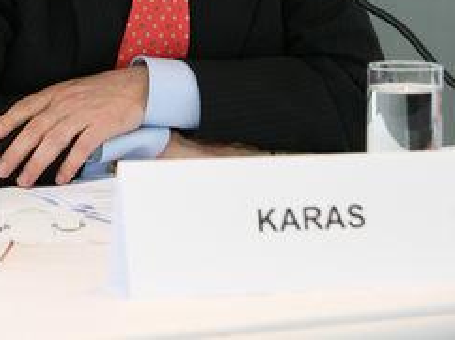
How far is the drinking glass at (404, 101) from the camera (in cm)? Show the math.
Edge pixels: (404, 60), (404, 151)
Real size: about 8.1 cm
Size in pixels = 151 - 60 = 91 px
Focal length: about 4690 px
Distance from the camera = focal length * real size / size in pixels = 4690 * 8.1 / 91 = 417.5 cm
